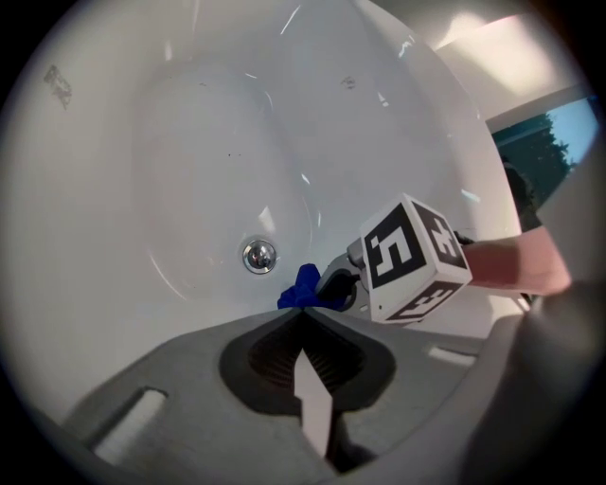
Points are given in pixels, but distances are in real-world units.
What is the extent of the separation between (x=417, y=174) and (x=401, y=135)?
7.9 centimetres

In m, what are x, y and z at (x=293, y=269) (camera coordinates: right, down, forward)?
(-0.021, 0.054, 0.278)

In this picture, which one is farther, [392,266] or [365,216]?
[365,216]

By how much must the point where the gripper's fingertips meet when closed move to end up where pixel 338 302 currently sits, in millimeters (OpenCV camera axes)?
(47, 42, 103)

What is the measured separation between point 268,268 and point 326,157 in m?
0.26

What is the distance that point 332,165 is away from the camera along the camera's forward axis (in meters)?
0.28

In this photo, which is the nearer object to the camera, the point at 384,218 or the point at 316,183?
the point at 384,218

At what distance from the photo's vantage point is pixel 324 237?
11.63 inches

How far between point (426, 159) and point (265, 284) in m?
0.38

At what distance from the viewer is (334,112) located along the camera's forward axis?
9.58 inches

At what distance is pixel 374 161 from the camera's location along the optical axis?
9.43 inches

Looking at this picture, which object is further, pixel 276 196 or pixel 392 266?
pixel 276 196

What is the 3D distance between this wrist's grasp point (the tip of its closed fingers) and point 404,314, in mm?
75

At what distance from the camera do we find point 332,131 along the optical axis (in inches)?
10.14

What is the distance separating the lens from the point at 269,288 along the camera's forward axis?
0.26 m

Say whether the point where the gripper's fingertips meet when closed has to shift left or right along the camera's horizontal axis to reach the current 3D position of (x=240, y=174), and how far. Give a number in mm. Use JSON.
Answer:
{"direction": "left", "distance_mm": 131}

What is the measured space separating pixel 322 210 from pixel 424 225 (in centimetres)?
22.0

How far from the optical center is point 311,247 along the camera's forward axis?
0.29m

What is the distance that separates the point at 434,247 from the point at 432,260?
13mm

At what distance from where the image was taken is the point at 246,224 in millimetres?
257

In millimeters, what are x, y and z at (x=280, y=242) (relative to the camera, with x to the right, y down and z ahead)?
(-45, 1, 277)

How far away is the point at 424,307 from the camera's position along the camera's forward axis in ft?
0.31

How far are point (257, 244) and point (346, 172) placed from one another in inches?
8.95

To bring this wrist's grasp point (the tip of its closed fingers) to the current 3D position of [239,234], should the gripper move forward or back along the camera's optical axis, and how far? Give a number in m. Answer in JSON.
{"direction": "forward", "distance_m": 0.144}

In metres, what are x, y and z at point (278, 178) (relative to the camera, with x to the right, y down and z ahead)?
(-0.051, -0.130, 0.276)
